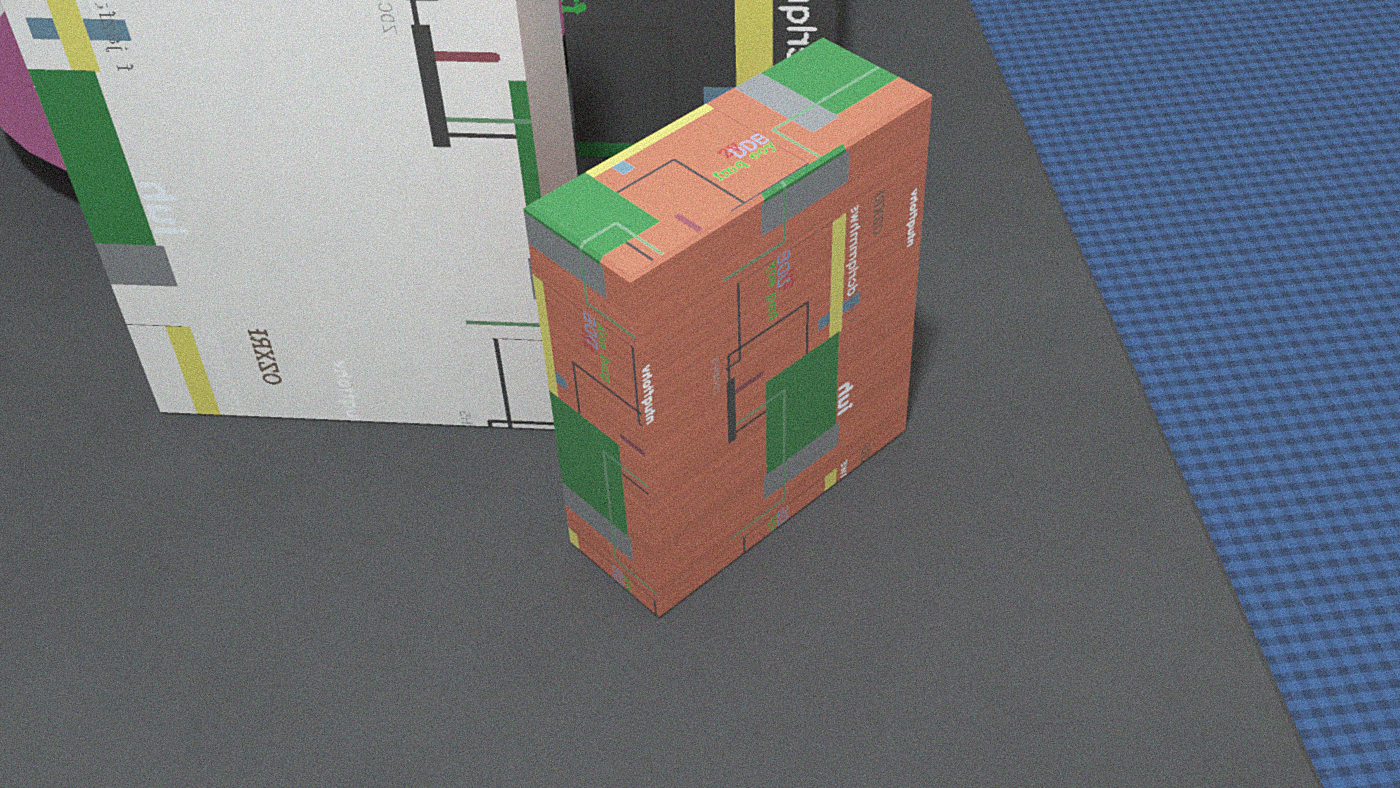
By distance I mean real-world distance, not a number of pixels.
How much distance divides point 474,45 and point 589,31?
119mm

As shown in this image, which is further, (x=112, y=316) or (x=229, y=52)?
(x=112, y=316)

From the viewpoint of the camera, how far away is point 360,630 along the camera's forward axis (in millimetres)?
322

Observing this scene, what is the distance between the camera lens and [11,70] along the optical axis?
1.455ft

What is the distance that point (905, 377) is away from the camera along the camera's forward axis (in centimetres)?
34.2

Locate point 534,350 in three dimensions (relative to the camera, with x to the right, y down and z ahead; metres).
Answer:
(-0.036, -0.009, 0.342)

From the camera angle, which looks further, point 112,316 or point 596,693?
point 112,316

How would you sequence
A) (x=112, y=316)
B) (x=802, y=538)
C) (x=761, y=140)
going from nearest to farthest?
(x=761, y=140), (x=802, y=538), (x=112, y=316)

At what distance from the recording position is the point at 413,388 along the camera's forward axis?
0.354 metres

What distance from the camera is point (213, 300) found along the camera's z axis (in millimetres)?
341

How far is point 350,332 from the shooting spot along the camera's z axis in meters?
0.343

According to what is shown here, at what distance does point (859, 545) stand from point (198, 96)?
159 mm

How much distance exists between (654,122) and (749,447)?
0.140 metres

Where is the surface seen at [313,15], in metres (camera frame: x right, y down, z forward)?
(-0.070, -0.068, 0.288)

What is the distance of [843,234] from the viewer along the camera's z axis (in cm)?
29.6

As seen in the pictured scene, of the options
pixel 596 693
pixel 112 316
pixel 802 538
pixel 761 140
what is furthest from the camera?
pixel 112 316

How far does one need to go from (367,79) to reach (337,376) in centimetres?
8.1

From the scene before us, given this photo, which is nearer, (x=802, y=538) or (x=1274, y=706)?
(x=1274, y=706)

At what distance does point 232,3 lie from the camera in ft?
0.944

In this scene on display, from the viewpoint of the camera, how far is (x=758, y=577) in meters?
0.328

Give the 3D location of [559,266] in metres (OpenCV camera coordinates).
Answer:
(-0.024, -0.022, 0.274)

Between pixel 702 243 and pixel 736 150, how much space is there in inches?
0.95

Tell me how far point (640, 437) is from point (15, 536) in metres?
0.150
